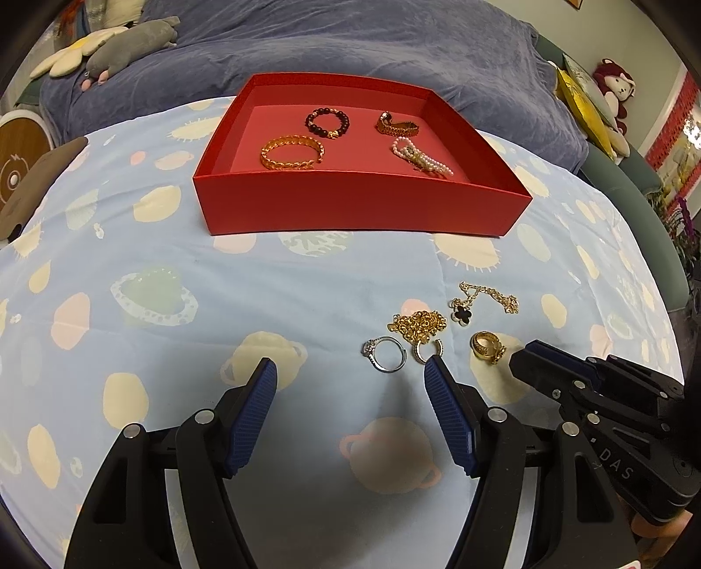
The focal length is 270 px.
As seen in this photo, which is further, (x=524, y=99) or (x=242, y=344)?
(x=524, y=99)

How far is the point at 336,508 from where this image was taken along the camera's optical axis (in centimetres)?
10.0

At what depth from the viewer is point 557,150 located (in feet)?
2.417

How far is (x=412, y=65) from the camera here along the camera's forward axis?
585 millimetres

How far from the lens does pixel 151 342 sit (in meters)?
0.122

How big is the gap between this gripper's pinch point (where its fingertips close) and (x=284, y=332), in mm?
40

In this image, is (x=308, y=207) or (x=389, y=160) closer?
(x=308, y=207)

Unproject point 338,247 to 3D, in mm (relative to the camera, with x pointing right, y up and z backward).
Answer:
(-9, 30, -177)

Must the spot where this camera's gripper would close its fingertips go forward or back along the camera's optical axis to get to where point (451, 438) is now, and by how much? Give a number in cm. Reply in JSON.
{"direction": "back", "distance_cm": 4.8}

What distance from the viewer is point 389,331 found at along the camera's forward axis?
153 millimetres

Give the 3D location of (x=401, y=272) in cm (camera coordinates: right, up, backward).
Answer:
(3.2, 1.4, -17.6)

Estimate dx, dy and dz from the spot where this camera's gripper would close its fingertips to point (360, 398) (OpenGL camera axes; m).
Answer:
(0.004, -0.018, 0.000)

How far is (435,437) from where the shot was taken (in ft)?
0.410

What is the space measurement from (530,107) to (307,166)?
1.042m

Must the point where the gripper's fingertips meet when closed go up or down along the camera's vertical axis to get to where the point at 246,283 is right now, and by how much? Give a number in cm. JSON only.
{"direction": "up", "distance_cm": 4.1}

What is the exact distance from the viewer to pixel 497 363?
0.501 feet

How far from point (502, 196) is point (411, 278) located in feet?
0.312

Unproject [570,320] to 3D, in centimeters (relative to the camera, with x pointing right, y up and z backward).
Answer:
(19.7, -2.4, -18.6)

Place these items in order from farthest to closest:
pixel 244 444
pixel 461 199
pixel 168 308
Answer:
pixel 461 199 > pixel 168 308 > pixel 244 444

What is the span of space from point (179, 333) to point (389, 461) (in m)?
0.131

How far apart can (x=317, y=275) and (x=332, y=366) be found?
0.185 ft

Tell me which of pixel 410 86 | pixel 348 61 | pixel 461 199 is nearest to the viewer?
pixel 461 199

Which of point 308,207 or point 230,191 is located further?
point 308,207

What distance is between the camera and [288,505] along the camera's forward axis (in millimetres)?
97

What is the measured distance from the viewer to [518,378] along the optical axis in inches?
5.33

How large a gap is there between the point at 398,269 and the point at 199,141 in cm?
24.5

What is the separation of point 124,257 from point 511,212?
0.296 metres
